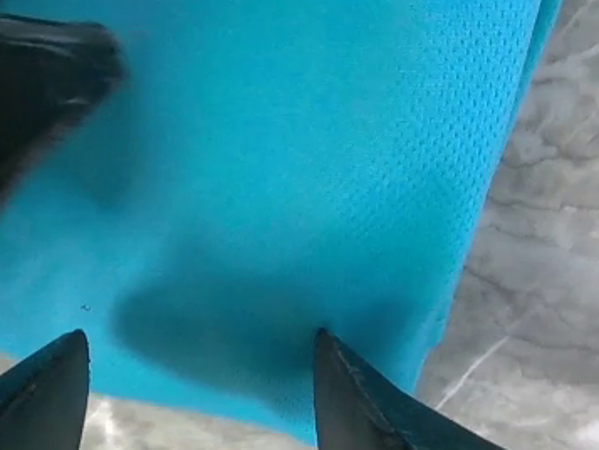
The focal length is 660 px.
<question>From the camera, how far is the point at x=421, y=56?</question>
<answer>12.8 cm, roughly.</answer>
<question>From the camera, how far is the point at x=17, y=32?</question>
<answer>10.7 cm, roughly.</answer>
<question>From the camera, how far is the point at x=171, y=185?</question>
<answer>15.4 cm, roughly.</answer>
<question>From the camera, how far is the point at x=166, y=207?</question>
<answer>15.7 cm, roughly.</answer>
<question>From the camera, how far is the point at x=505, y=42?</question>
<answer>12.3 cm, roughly.</answer>
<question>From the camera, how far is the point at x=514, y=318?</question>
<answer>17.4 cm, roughly.</answer>
